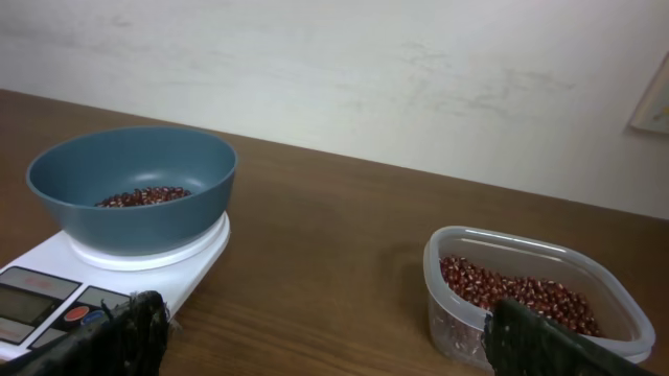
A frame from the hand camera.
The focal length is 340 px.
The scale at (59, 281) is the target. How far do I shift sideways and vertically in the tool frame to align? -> Go 23.0 cm to the left and 11.8 cm down.
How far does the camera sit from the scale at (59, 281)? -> Its depth is about 28.2 cm.
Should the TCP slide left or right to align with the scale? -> Left, as far as I can tell.
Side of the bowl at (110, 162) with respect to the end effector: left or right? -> Left!
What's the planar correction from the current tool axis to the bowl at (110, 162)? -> The alignment correction needed for the bowl at (110, 162) in the gripper's frame is 24.0 cm to the left and 5.4 cm down.
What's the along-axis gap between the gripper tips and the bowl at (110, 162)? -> 26.7 cm or so.
